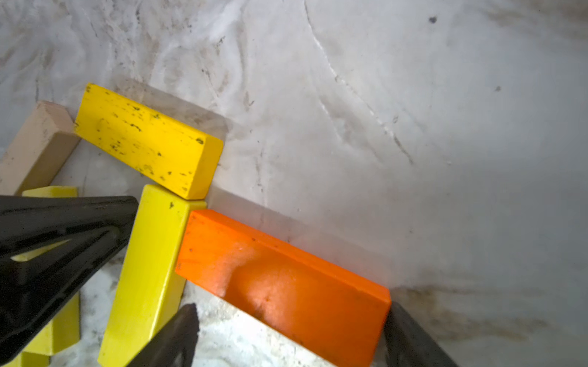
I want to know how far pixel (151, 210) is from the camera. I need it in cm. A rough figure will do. around 12 centimeters
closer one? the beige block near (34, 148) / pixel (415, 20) pixel (415, 20)
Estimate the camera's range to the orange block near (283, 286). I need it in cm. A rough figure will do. around 10 centimeters
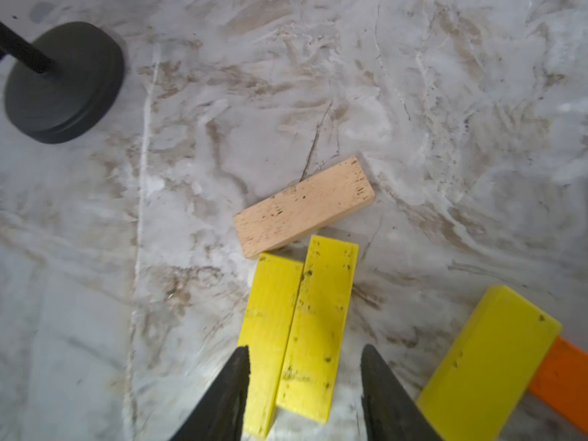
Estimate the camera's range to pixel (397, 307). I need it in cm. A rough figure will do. around 15 centimeters
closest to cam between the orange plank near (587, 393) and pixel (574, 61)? the orange plank near (587, 393)
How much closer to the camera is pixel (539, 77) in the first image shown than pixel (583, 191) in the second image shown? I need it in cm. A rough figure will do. 5 centimeters
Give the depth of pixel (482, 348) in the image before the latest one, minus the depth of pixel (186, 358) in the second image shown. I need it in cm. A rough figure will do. -8 centimeters
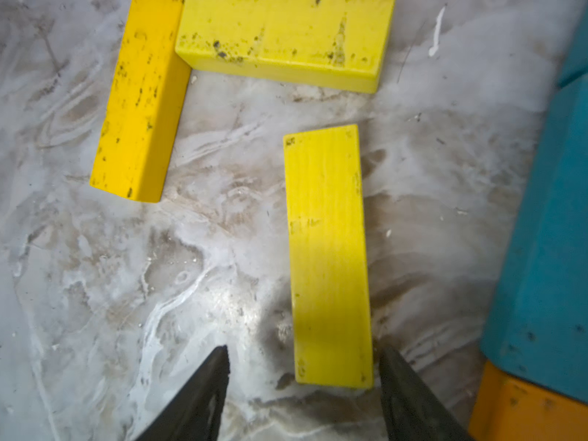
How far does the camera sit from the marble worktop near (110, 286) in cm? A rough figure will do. around 14 centimeters
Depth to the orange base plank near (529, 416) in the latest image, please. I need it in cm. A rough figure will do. around 7 centimeters
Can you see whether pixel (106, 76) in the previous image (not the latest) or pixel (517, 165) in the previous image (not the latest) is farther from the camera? pixel (106, 76) in the previous image (not the latest)
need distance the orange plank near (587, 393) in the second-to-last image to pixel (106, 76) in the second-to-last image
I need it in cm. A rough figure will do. around 38 centimeters
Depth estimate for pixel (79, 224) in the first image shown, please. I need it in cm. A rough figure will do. around 11 centimeters
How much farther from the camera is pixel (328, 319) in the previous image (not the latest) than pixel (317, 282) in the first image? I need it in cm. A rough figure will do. 5 centimeters
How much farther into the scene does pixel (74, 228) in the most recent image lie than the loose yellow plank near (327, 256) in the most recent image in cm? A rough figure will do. around 5 centimeters
